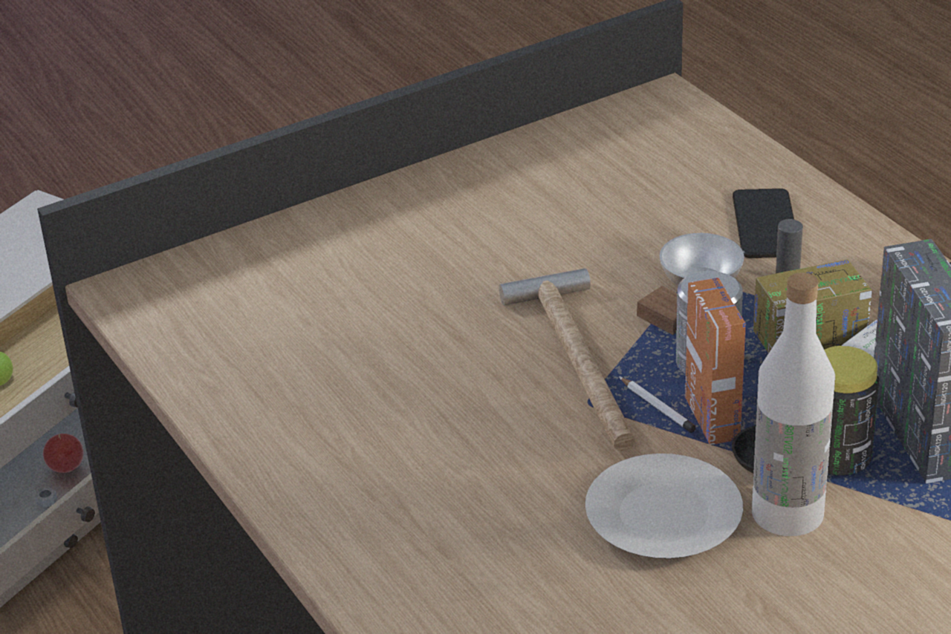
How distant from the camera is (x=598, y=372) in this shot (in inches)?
91.18

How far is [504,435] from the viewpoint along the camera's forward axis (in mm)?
2267

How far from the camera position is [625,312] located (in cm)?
244.8

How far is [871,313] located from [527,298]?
41.6 centimetres

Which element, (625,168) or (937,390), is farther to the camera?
(625,168)

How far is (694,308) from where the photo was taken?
220.5cm

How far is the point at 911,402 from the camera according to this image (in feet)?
7.132

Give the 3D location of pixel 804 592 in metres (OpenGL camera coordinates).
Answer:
(0.334, -0.281, -2.043)

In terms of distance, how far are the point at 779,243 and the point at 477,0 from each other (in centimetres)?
286.4

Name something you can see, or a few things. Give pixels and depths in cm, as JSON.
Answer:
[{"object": "bottle", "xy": [793, 420], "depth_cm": 202.1}, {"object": "plate", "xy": [663, 505], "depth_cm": 215.3}]

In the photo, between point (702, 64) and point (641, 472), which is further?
point (702, 64)

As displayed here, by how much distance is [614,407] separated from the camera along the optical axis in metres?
2.260

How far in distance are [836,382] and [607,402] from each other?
28.0 centimetres

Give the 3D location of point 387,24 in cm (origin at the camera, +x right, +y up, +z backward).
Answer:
(-22.4, 74.4, -510.9)

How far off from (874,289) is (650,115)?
0.502m

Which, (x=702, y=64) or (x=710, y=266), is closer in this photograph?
(x=710, y=266)

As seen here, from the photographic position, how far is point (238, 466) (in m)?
2.243

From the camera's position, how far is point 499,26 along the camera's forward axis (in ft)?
16.657
